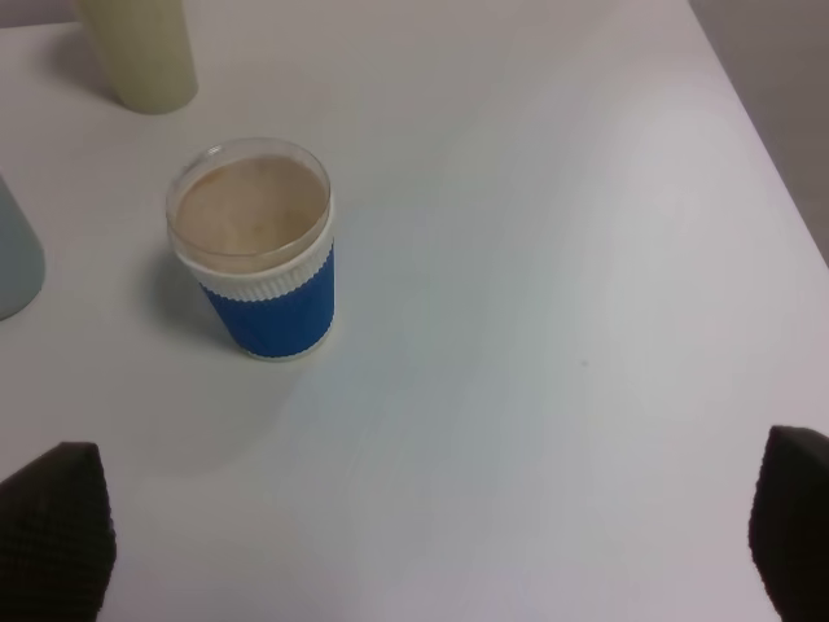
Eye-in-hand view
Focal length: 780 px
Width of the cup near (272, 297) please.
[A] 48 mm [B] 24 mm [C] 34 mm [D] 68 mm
[D]
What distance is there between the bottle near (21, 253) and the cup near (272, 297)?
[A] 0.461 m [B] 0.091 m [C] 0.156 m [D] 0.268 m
[C]
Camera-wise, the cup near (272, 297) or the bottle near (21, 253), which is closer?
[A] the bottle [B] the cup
[B]
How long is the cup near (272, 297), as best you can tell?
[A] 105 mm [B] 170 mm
[A]
